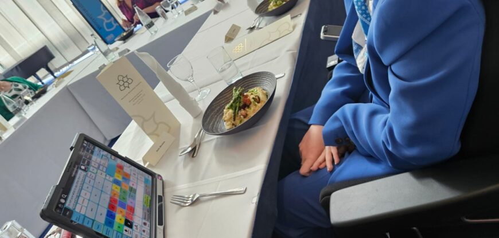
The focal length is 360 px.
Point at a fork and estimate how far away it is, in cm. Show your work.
Location: (197, 195)
Edges: (170, 202), (245, 189)
Span in pixels = sqrt((245 - 170)**2 + (202 - 189)**2) = 76 px
Physical span ~ 16.6 cm
Distance = focal length * physical span / span in pixels = 360 * 16.6 / 76 = 78.6 cm
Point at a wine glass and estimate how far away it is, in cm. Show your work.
Location: (186, 74)
Edges: (173, 58), (205, 97)
Span in pixels = sqrt((205 - 173)**2 + (97 - 58)**2) = 50 px
Physical span ~ 15.4 cm
Distance = focal length * physical span / span in pixels = 360 * 15.4 / 50 = 110.9 cm
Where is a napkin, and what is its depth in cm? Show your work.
Location: (171, 85)
Edges: (137, 51), (199, 114)
Span in pixels = sqrt((199 - 137)**2 + (114 - 51)**2) = 88 px
Physical span ~ 24.3 cm
Distance = focal length * physical span / span in pixels = 360 * 24.3 / 88 = 99.4 cm
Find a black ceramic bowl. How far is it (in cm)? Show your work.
Location: (226, 97)
Edges: (204, 130), (275, 75)
Span in pixels = sqrt((275 - 204)**2 + (130 - 75)**2) = 90 px
Physical span ~ 24.1 cm
Distance = focal length * physical span / span in pixels = 360 * 24.1 / 90 = 96.4 cm
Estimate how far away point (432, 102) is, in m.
0.520
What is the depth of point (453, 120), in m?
0.523
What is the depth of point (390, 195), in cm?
58.0
